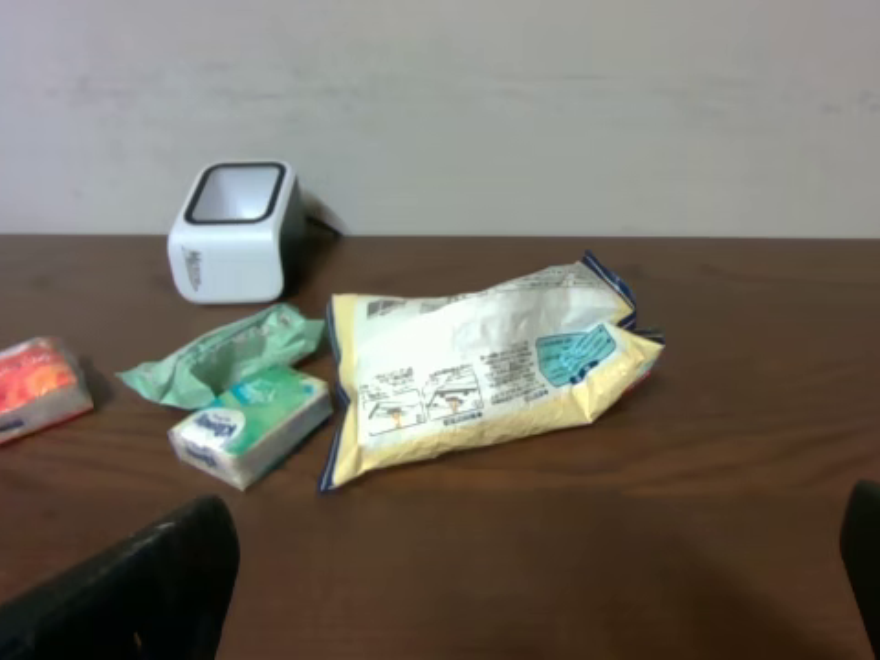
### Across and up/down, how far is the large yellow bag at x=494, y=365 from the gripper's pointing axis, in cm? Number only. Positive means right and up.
(-2, -9)

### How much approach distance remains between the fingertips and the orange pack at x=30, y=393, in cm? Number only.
22

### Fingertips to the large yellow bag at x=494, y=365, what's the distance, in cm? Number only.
24

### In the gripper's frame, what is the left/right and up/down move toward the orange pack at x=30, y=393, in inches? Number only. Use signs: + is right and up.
(-11, -4)

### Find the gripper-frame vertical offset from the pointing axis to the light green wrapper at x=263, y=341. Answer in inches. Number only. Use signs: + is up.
-4

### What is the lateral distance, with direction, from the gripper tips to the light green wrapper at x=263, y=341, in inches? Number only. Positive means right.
-7

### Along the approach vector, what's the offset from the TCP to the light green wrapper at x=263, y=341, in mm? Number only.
280

